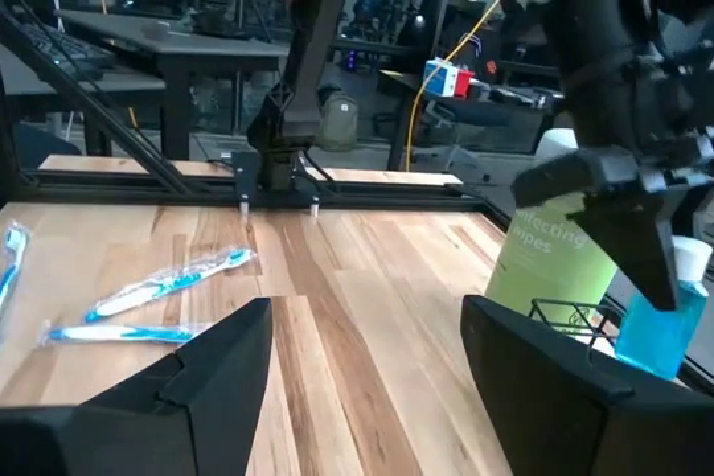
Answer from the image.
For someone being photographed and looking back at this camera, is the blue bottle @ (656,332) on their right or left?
Left
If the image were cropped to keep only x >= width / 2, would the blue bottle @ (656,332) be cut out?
No
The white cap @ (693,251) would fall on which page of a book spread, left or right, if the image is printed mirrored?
Left
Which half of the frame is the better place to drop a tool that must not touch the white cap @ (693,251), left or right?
Left
